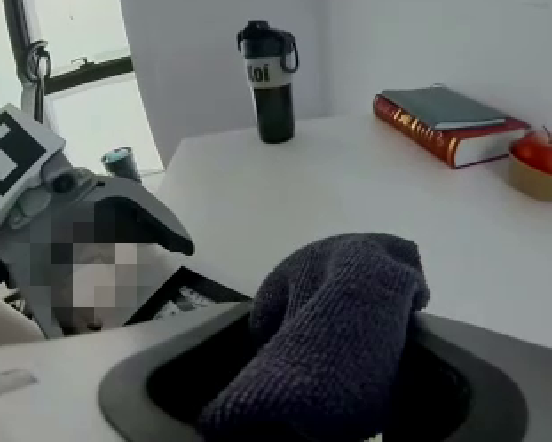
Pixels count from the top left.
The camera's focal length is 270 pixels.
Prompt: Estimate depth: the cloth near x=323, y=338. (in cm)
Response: 8.1 centimetres

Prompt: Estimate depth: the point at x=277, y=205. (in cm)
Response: 34.0 centimetres

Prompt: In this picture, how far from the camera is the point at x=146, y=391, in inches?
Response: 2.7 inches

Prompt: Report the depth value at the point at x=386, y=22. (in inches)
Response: 25.3 inches

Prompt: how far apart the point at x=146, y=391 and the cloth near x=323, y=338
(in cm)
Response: 5.4 centimetres

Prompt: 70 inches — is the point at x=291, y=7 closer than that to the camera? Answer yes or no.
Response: Yes

